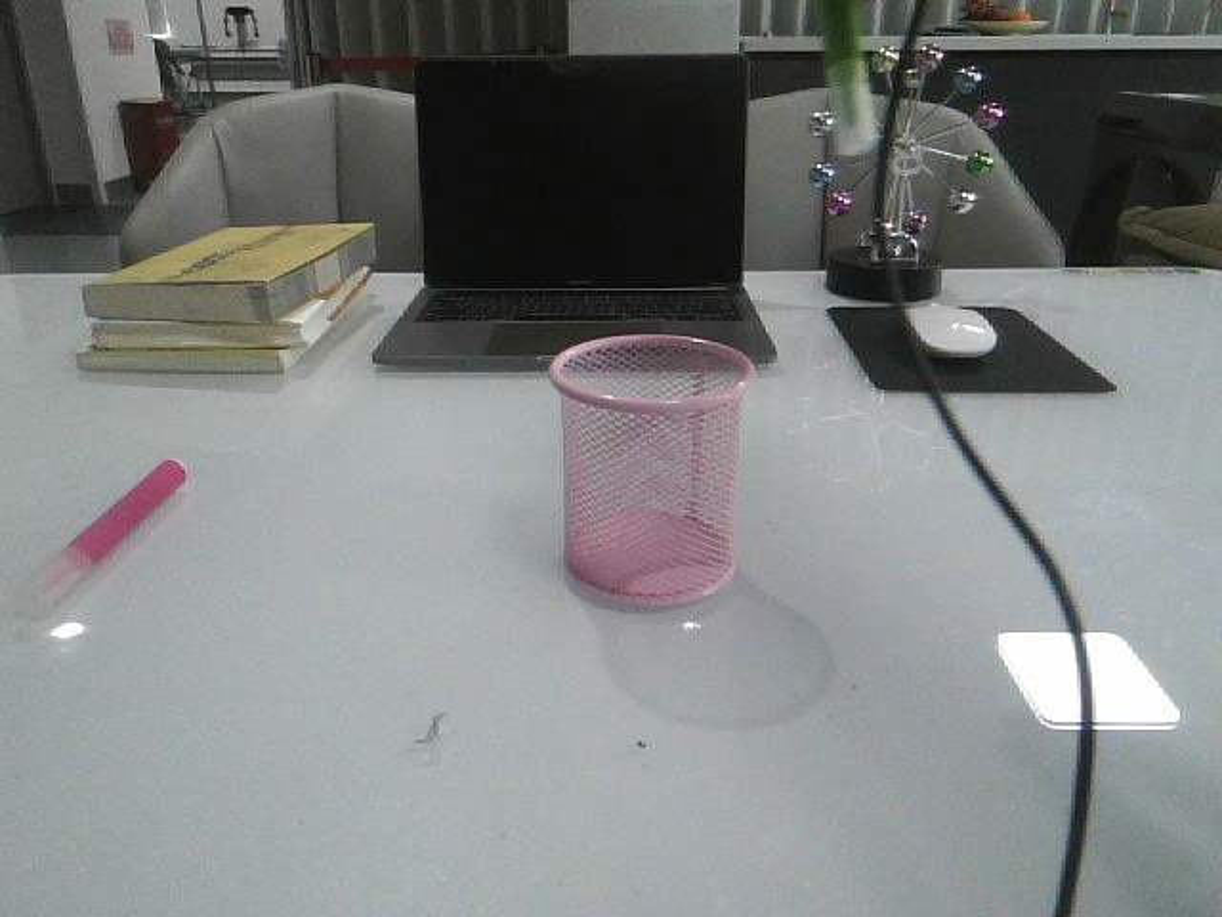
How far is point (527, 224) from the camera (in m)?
0.876
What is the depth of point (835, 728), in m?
0.343
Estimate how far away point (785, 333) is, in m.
0.773
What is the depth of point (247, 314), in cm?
68.5
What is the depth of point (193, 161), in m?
1.172
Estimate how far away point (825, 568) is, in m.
0.443
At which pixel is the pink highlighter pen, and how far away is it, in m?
(121, 518), 0.462 m
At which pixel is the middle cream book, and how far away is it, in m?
(296, 325), 0.697 m
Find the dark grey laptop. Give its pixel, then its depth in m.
(562, 199), 0.871 m
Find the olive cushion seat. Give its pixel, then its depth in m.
(1173, 235), 1.583 m
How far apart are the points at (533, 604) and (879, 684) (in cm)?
15.0
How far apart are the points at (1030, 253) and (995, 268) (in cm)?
4.1
